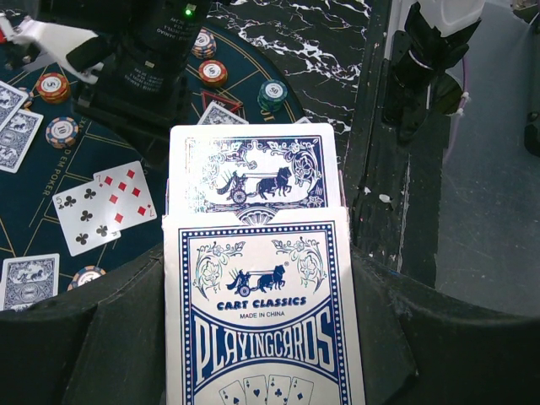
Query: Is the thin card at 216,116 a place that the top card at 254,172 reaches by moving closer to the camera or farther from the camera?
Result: farther
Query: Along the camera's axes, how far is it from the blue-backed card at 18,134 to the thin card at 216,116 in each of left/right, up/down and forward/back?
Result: right by 0.27 m / up by 0.03 m / forward by 0.04 m
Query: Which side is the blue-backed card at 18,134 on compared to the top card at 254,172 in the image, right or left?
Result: left
